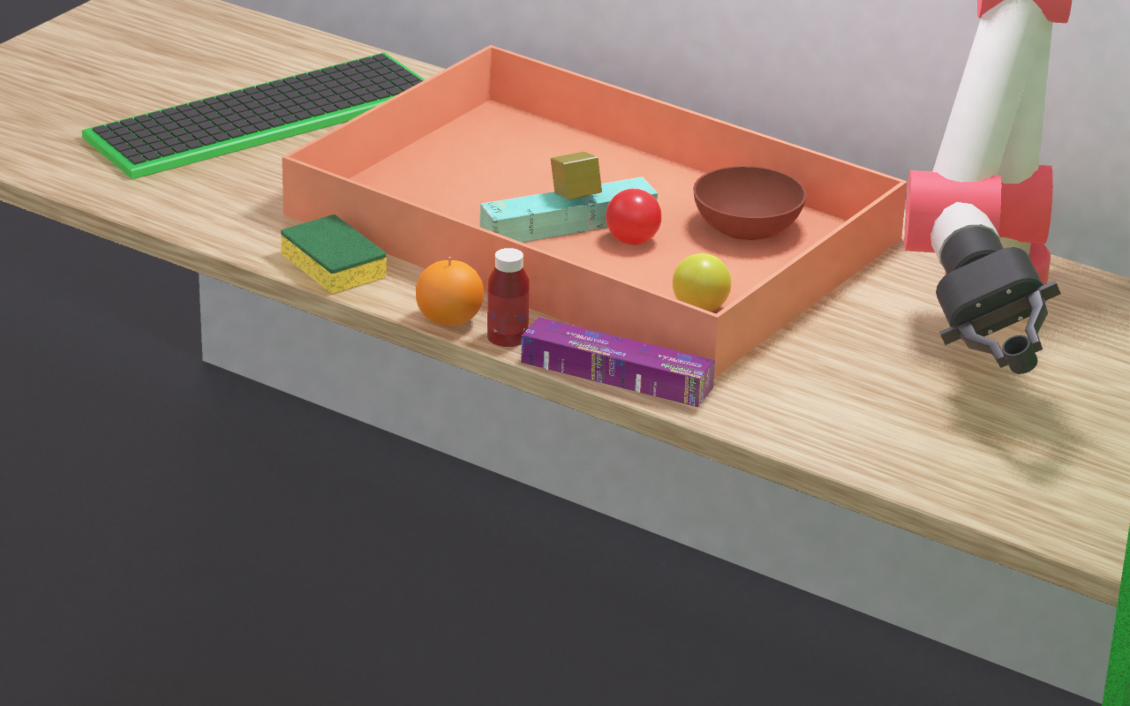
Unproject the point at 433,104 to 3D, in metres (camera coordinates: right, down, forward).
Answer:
(-0.162, -0.305, 3.498)

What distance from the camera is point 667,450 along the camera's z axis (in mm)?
3891

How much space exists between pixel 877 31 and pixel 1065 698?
909mm

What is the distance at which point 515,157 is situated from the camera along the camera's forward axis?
346.2cm

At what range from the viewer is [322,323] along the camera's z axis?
416.2 cm

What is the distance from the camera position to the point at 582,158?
326.8 cm

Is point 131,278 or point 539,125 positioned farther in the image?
point 131,278

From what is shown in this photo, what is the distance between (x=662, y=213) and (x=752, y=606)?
70.9 centimetres

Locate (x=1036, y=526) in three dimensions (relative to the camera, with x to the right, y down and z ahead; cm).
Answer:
(46.4, 17.1, 280.3)

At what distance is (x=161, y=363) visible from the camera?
4331 millimetres

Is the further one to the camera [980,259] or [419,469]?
[419,469]

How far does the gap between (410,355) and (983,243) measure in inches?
50.56

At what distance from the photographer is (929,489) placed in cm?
285.5

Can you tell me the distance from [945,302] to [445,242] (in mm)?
578

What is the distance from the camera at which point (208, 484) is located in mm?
4046

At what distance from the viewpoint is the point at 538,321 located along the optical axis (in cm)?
305.4

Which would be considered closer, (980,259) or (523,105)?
(980,259)
